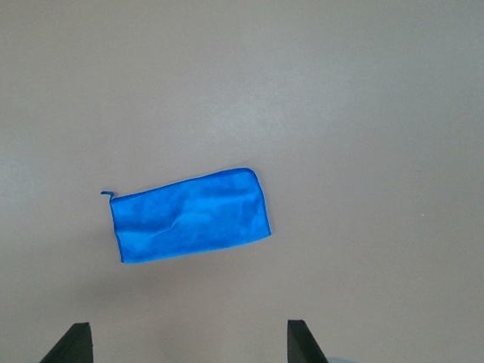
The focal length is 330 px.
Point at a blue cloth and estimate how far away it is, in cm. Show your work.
Position in the image: (214, 211)
Edge pixels: (114, 228), (263, 202)
Size in pixels = sqrt((263 - 114)^2 + (228 - 202)^2) = 151 px
Real size ≈ 29.4 cm
Distance = focal length * real size / size in pixels = 330 * 29.4 / 151 = 64.3 cm
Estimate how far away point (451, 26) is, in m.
0.595
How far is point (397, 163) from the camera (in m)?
0.630
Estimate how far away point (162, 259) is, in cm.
66.0
